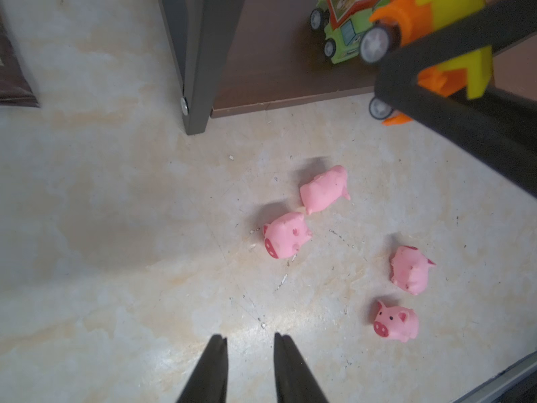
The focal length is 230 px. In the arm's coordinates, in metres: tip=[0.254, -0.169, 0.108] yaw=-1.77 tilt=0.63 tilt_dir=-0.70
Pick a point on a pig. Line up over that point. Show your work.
Pig: at (325, 189)
Where the gripper would land: (203, 283)
Error right in the image: about 0.098 m
Error up in the image: about 0.072 m
Image right, in the arm's axes = (cos(yaw), sin(yaw)) = (cos(-1.77), sin(-1.77)) = (-0.198, -0.980)
Image up, in the arm's axes = (-sin(yaw), cos(yaw)) = (0.980, -0.198)
Move = error right * image right + error up * image up = 0.098 * (-0.198, -0.980) + 0.072 * (0.980, -0.198) = (0.051, -0.110) m
Goal = tip + move = (0.254, -0.169) + (0.051, -0.110) = (0.305, -0.279) m
Length of the move = sqrt(0.051^2 + (-0.110)^2) = 0.121 m
Lined up before moving (within 0.02 m)? 0.121 >= 0.02, so no
